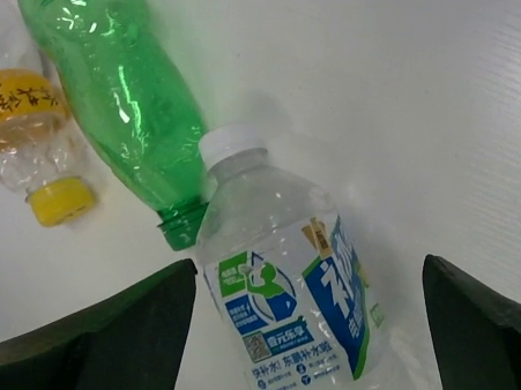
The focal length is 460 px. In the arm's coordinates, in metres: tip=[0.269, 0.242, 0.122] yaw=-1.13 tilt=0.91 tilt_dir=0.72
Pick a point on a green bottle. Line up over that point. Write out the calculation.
Green bottle: pixel (114, 80)
Going straight down, the gripper lands at: (358, 250)
Gap right in the image: about -0.120 m
Gap up in the image: about 0.084 m
Image right, in the arm's axes = (cos(yaw), sin(yaw)) = (cos(-1.13), sin(-1.13)) = (0.427, -0.904)
Image up, in the arm's axes = (-sin(yaw), cos(yaw)) = (0.904, 0.427)
Move = gap right * image right + gap up * image up = -0.120 * (0.427, -0.904) + 0.084 * (0.904, 0.427) = (0.025, 0.144) m
New position = tip + move = (0.269, 0.242) + (0.025, 0.144) = (0.294, 0.386) m
Distance to move = sqrt(0.025^2 + 0.144^2) = 0.146 m
Lined up already (within 0.02 m)? 0.146 >= 0.02, so no
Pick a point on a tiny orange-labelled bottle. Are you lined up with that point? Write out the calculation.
Tiny orange-labelled bottle: pixel (16, 120)
Going straight down, the gripper lands at: (358, 250)
Gap right in the image: about -0.199 m
Gap up in the image: about 0.071 m
Image right, in the arm's axes = (cos(yaw), sin(yaw)) = (cos(-1.13), sin(-1.13)) = (0.427, -0.904)
Image up, in the arm's axes = (-sin(yaw), cos(yaw)) = (0.904, 0.427)
Move = gap right * image right + gap up * image up = -0.199 * (0.427, -0.904) + 0.071 * (0.904, 0.427) = (-0.021, 0.210) m
New position = tip + move = (0.269, 0.242) + (-0.021, 0.210) = (0.248, 0.452) m
Distance to move = sqrt((-0.021)^2 + 0.210^2) = 0.211 m
Lined up (within 0.02 m)? 0.211 >= 0.02, so no
